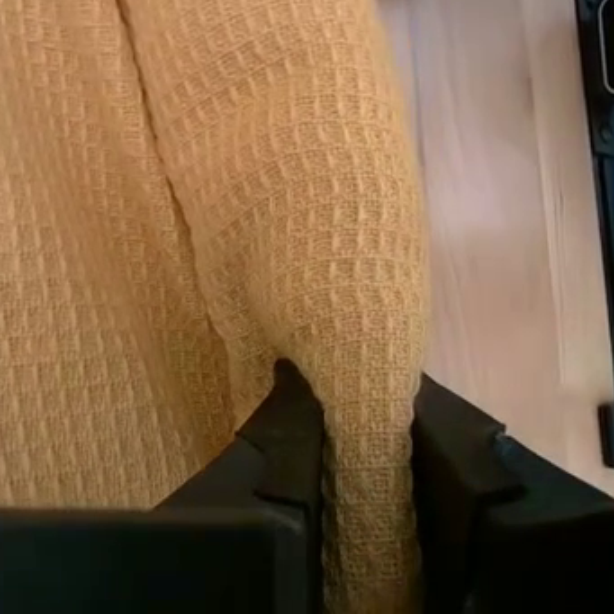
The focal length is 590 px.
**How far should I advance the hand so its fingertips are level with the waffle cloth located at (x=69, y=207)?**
I'd say 1.9 centimeters.

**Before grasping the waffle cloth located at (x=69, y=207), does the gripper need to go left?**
yes

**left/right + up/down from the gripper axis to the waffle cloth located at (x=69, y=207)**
It's 5.6 centimeters left and 3.2 centimeters up in the gripper's frame.

